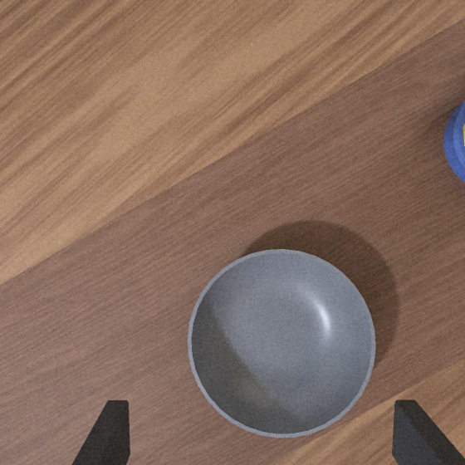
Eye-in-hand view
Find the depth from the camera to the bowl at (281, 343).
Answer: 34.4cm
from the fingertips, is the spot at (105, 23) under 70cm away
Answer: yes
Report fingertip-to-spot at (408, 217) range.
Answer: 27.3cm
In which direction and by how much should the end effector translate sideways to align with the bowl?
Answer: right 3.5cm
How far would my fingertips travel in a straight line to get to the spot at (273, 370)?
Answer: 22.7cm
